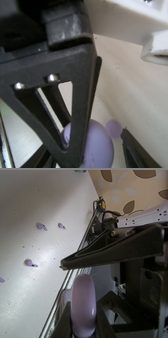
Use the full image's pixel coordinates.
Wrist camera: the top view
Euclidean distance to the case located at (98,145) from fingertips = 21 millimetres
